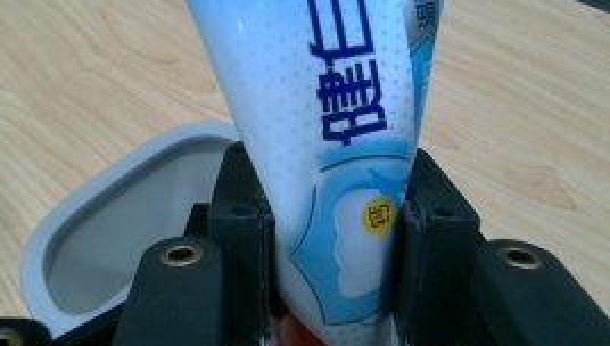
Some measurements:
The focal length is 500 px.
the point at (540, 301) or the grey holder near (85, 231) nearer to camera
The point at (540, 301)
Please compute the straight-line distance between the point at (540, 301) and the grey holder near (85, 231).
11.7 cm
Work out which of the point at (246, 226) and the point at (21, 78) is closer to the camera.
The point at (246, 226)
